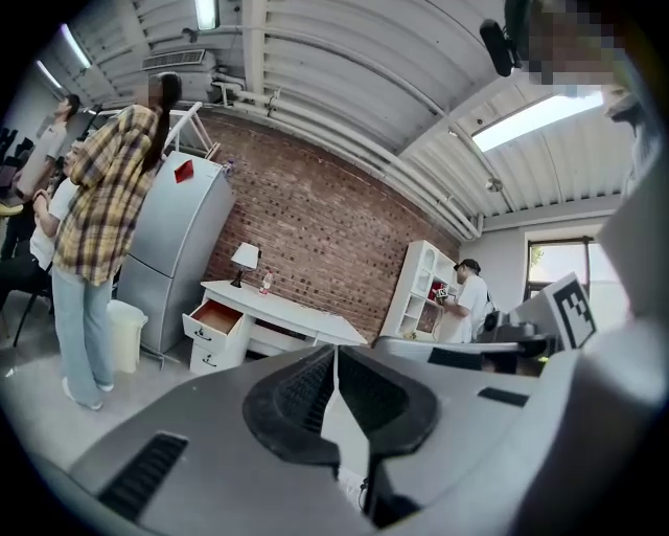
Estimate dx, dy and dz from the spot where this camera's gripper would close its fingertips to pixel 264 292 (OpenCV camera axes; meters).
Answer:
(-0.535, 0.161, 1.072)

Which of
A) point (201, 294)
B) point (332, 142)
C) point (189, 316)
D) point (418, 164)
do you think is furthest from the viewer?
point (418, 164)

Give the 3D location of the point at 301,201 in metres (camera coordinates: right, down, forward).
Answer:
(-0.326, -0.691, 1.619)

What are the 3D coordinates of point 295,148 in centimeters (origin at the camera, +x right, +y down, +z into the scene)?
(-42.9, -138.6, 158.6)

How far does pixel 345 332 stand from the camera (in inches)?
45.78

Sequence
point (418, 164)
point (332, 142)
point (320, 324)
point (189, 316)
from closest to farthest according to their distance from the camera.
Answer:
point (189, 316)
point (320, 324)
point (332, 142)
point (418, 164)

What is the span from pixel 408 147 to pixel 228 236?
7.023ft

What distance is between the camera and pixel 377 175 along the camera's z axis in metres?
1.825

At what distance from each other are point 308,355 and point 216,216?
1.507 metres

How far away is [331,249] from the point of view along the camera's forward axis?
1.716 metres

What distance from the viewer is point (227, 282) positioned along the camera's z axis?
118.9 cm

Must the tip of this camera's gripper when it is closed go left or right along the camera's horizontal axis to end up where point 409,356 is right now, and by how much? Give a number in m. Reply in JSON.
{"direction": "right", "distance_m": 0.044}

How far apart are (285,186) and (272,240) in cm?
60.5

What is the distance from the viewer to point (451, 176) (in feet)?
5.449

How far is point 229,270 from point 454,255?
10.760 ft

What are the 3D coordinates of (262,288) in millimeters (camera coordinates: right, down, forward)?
(-541, 181, 1175)

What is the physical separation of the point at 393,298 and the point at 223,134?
291.2 cm

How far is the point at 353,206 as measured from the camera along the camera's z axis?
1787 mm

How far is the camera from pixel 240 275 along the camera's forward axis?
1206 mm

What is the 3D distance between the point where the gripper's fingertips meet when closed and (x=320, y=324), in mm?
1113

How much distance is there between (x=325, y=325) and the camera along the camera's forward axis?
116.4 cm

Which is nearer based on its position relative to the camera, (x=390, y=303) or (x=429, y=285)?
(x=429, y=285)

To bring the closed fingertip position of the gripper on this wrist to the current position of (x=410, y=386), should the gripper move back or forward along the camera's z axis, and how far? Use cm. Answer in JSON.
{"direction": "back", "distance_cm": 6.2}

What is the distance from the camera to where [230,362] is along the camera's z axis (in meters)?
0.923

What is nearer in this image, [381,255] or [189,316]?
[189,316]

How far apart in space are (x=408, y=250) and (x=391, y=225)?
392 millimetres

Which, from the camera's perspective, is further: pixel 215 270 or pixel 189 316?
pixel 215 270
